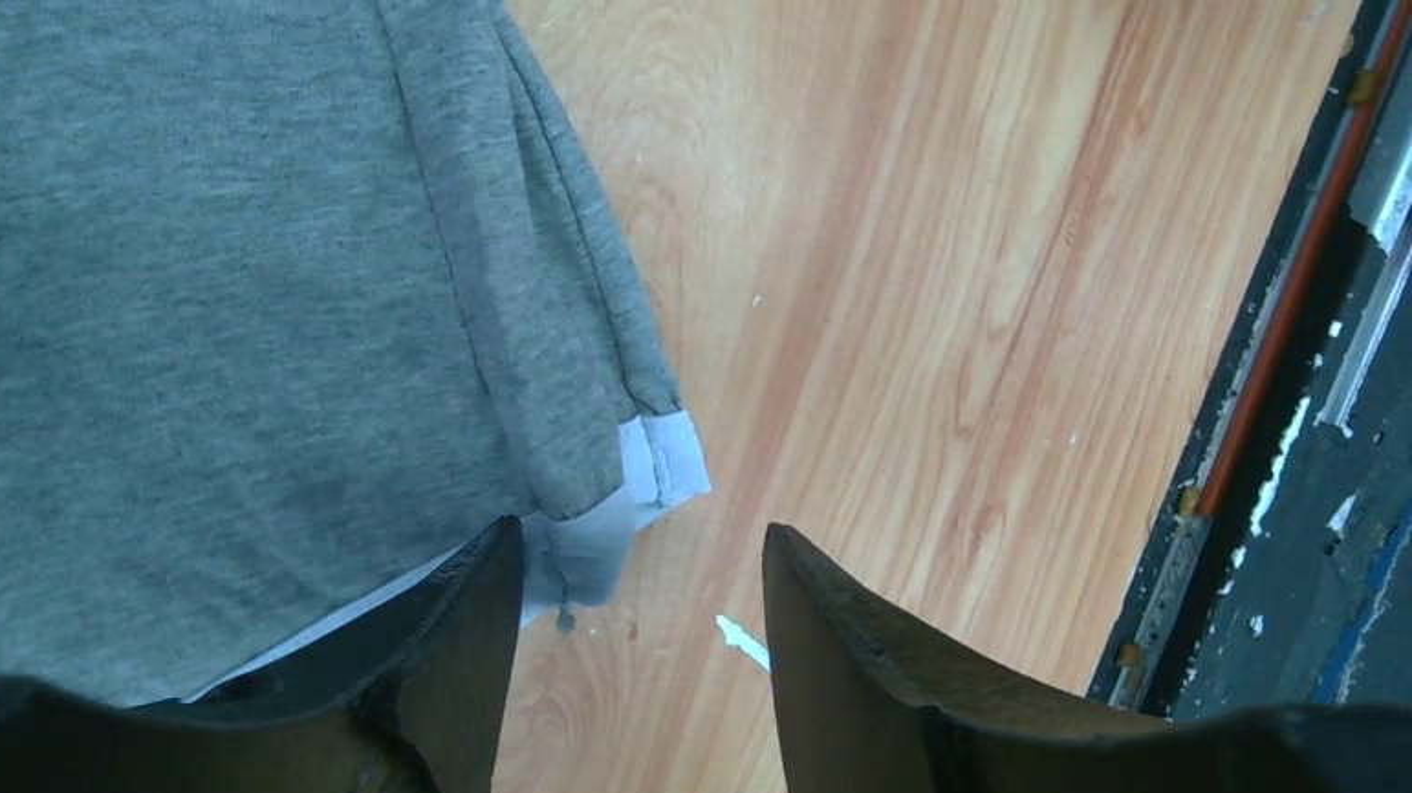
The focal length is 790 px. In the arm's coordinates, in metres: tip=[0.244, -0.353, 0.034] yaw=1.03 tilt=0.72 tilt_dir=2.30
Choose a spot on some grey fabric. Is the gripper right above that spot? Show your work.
Grey fabric: at (260, 347)
Spot straight below the gripper: (640, 538)
Error right in the image ≈ -0.065 m
Error up in the image ≈ 0.036 m
Image right, in the arm's axes = (cos(yaw), sin(yaw)) = (cos(1.03), sin(1.03)) = (0.515, 0.857)
Image up, in the arm's axes = (-sin(yaw), cos(yaw)) = (-0.857, 0.515)
Move = error right × image right + error up × image up = -0.065 × (0.515, 0.857) + 0.036 × (-0.857, 0.515) = (-0.064, -0.037) m
Target = tip + move = (0.244, -0.353) + (-0.064, -0.037) = (0.180, -0.390) m
Length of the move = √((-0.064)² + (-0.037)²) = 0.074 m
Lined up (within 0.02 m)? 0.074 ≥ 0.02, so no
